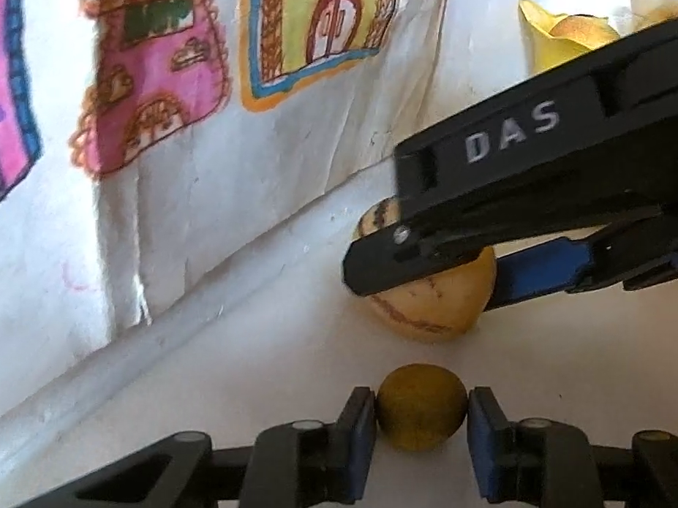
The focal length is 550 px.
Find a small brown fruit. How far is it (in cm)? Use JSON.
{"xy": [421, 408], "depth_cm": 13.9}
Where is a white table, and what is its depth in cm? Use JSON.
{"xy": [284, 349], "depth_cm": 18.1}
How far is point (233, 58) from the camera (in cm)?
12.7
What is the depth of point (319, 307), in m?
0.20
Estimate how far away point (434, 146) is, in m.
0.11
